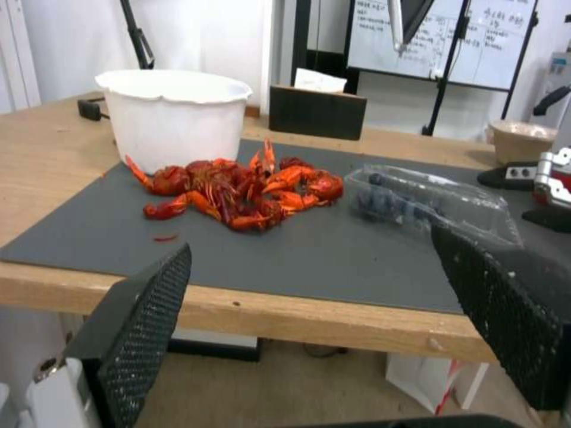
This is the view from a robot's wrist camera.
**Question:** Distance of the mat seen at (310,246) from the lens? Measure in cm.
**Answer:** I'd say 32.4 centimetres.

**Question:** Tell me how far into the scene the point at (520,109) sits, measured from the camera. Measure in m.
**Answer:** About 2.823 metres from the camera.

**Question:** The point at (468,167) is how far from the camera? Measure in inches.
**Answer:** Its depth is about 25.4 inches.

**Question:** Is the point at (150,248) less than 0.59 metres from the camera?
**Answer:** Yes

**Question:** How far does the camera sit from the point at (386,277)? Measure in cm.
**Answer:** Maybe 29.4 centimetres.

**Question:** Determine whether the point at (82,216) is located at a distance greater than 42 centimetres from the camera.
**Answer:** No

